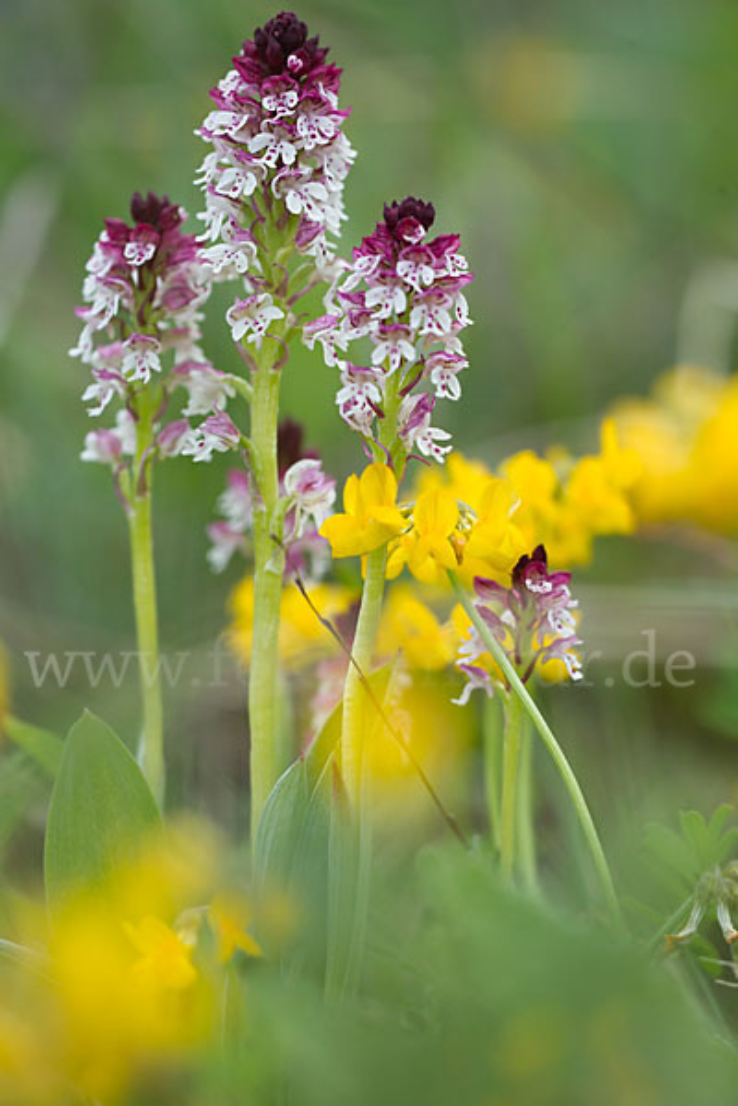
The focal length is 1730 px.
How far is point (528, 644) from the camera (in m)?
0.277
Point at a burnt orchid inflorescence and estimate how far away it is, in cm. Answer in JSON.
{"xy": [399, 327], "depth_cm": 26.1}
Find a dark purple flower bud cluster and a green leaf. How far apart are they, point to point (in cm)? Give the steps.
Dark purple flower bud cluster: at (148, 336), depth ≈ 29.3 cm
Green leaf: at (95, 810), depth ≈ 27.4 cm
Gap across the image ≈ 7.8 cm
Depth gap = 29.3 - 27.4 = 1.9 cm
Total distance = sqrt(gap across the image^2 + depth gap^2) = sqrt(7.8^2 + 1.9^2) = 8.0 cm
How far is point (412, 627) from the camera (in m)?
0.346
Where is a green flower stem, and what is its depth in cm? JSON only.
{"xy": [264, 583], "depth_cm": 28.7}
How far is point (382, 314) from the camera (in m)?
0.261
